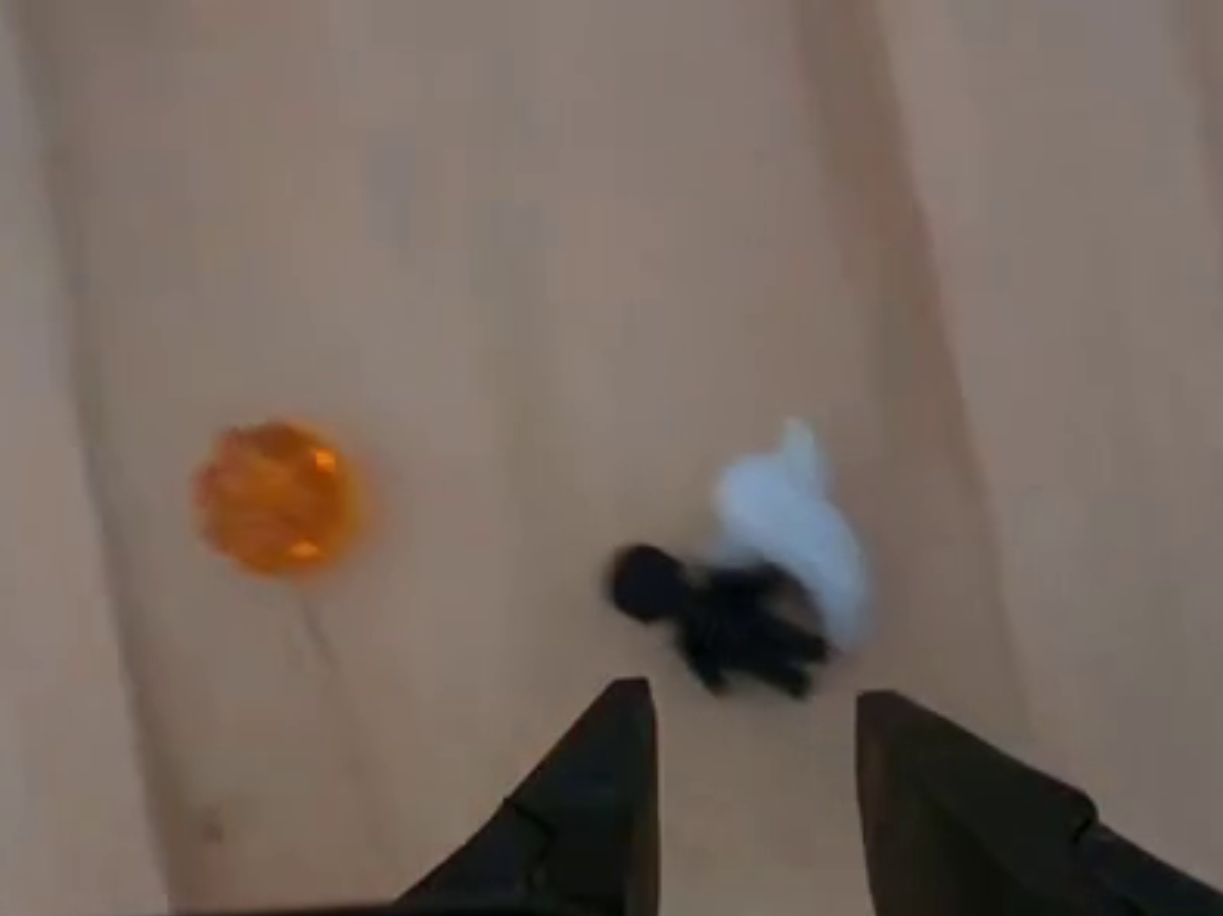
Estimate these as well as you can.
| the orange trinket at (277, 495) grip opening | 0.024 m |
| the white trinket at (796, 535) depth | 0.156 m |
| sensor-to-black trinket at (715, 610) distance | 0.151 m |
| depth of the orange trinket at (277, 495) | 0.153 m |
